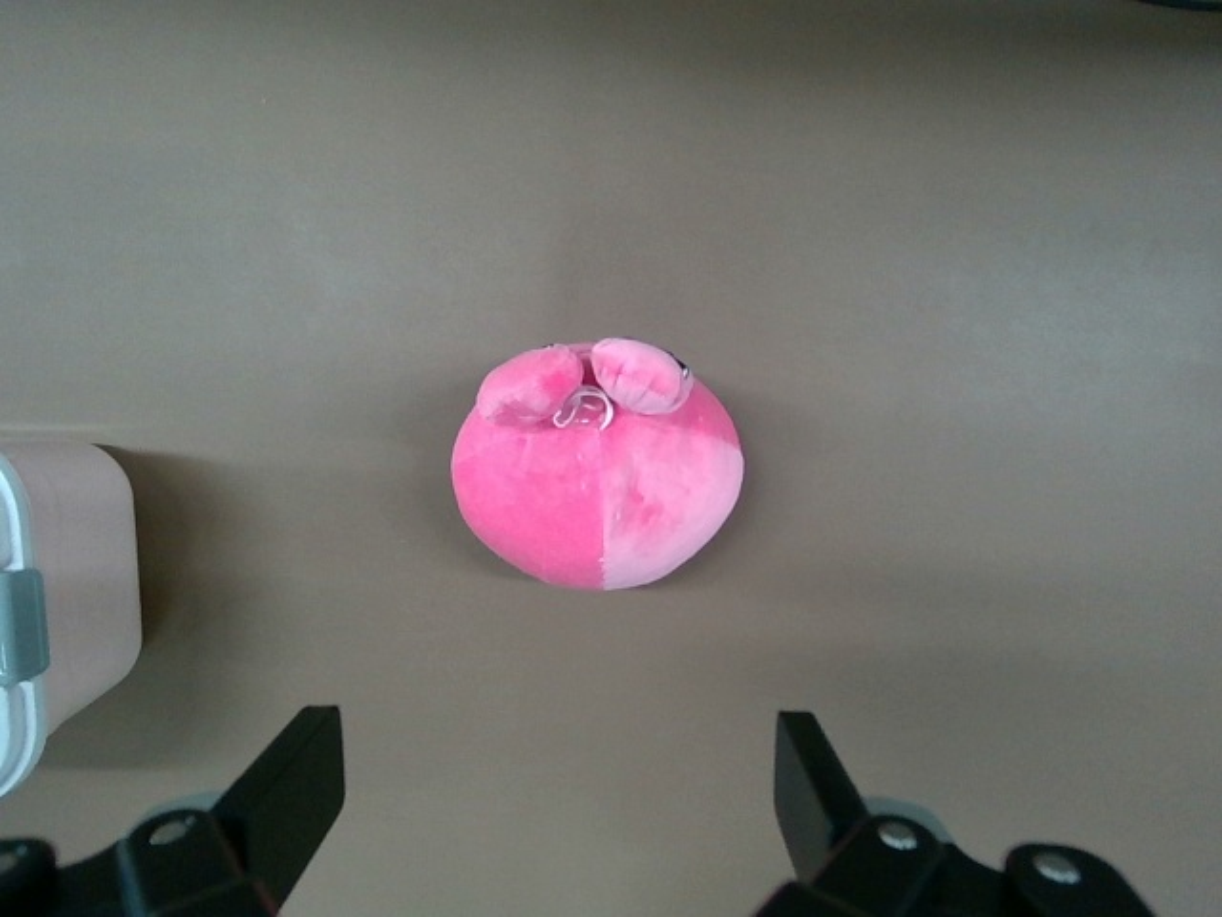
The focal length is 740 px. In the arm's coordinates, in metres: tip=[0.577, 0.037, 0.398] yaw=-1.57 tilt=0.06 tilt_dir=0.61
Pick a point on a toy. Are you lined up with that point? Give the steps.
Toy: at (596, 467)
Going straight down, the gripper lands at: (607, 532)
Error right in the picture ≈ -0.005 m
Error up in the picture ≈ 0.039 m
Picture right, in the arm's axes = (cos(yaw), sin(yaw)) = (cos(-1.57), sin(-1.57)) = (0.001, -1.000)
Picture up, in the arm's axes = (-sin(yaw), cos(yaw)) = (1.000, 0.001)
Move = error right · picture right + error up · picture up = -0.005 · (0.001, -1.000) + 0.039 · (1.000, 0.001) = (0.039, 0.005) m
New position = tip + move = (0.577, 0.037) + (0.039, 0.005) = (0.616, 0.042) m
Length of the move = √(0.039² + 0.005²) = 0.039 m
Lined up (within 0.02 m)? 0.039 ≥ 0.02, so no
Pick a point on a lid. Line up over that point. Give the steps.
Lid: at (23, 610)
Going straight down, the gripper lands at: (607, 532)
Error right in the picture ≈ -0.339 m
Error up in the picture ≈ -0.040 m
Picture right, in the arm's axes = (cos(yaw), sin(yaw)) = (cos(-1.57), sin(-1.57)) = (0.001, -1.000)
Picture up, in the arm's axes = (-sin(yaw), cos(yaw)) = (1.000, 0.001)
Move = error right · picture right + error up · picture up = -0.339 · (0.001, -1.000) + (-0.040) · (1.000, 0.001) = (-0.040, 0.339) m
New position = tip + move = (0.577, 0.037) + (-0.040, 0.339) = (0.537, 0.376) m
Length of the move = √((-0.040)² + 0.339²) = 0.341 m
Lined up already (within 0.02 m)? 0.341 ≥ 0.02, so no
